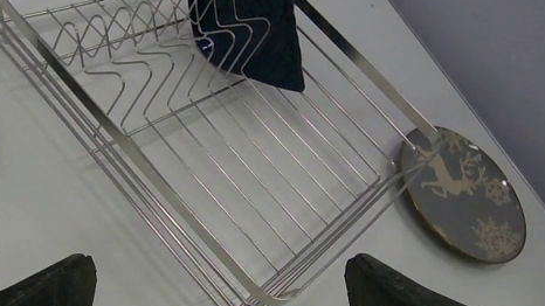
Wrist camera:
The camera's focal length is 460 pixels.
In the camera view, which horizontal direction from the gripper is the rack at (256, 179) in?
Right.

Does a forward translation of 6 inches carry the gripper's fingertips past the point level with the rack at (256, 179)? (Y/N)
N.

